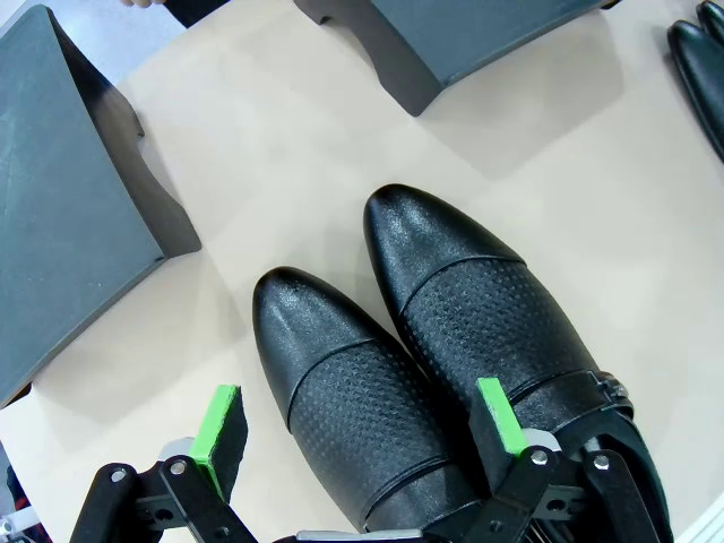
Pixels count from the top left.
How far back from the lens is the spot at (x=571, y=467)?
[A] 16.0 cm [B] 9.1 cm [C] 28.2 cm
B

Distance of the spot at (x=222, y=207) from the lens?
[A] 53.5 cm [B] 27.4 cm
B

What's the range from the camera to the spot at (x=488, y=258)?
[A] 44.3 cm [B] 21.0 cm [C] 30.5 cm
B

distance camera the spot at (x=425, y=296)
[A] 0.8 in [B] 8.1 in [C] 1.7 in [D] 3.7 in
B

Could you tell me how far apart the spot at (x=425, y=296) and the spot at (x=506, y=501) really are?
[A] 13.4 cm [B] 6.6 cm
A

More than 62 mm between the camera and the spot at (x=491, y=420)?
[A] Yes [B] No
A

